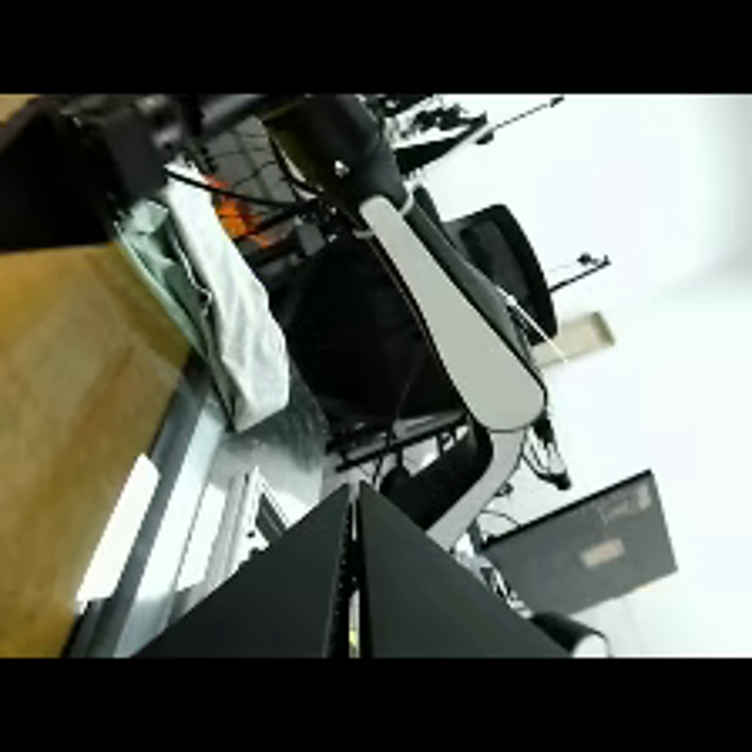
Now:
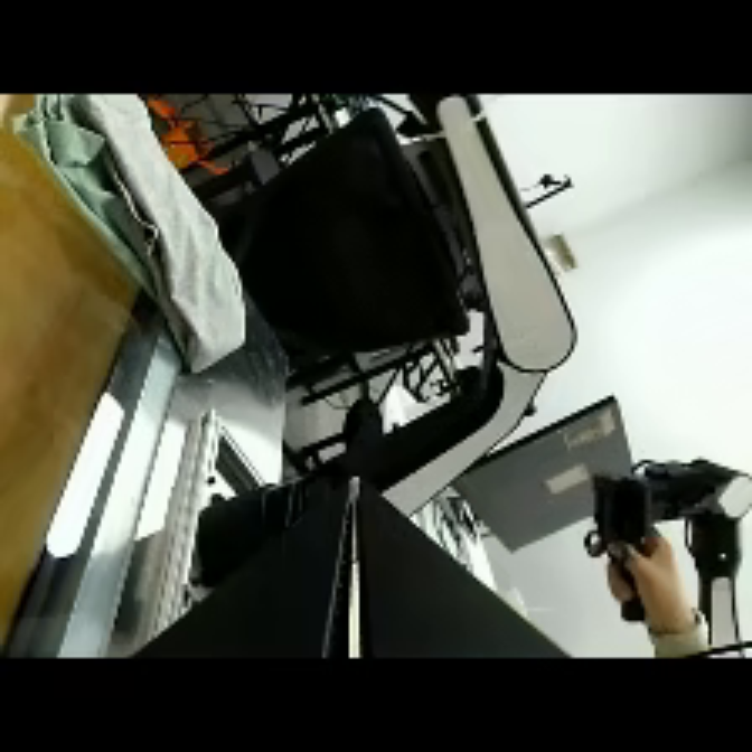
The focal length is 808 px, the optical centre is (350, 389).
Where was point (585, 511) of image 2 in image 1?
[622, 587]
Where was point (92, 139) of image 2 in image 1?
[158, 211]
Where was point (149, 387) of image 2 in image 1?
[196, 443]
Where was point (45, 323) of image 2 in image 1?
[105, 378]
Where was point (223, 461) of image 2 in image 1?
[263, 519]
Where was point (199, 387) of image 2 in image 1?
[243, 446]
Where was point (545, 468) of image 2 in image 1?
[580, 541]
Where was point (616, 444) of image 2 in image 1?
[652, 519]
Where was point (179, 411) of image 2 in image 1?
[223, 467]
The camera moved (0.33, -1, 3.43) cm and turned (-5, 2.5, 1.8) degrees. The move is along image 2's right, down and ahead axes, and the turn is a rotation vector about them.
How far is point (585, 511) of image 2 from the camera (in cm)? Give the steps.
In image 1: (622, 587)
Lens distortion: small
Corrected for the turn = (622, 587) rotated by (5, -2.5, -1.8) degrees = (584, 504)
Shift in y = 504 − 511 = -7 px, too small to triangulate
Estimated depth ≈ 199.5 cm
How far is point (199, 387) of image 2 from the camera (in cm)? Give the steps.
In image 1: (243, 446)
Lens distortion: small
Corrected for the turn = (243, 446) rotated by (5, -2.5, -1.8) degrees = (208, 379)
Shift in x = 208 − 199 = 9 px, too small to triangulate
Estimated depth ≈ 91.0 cm
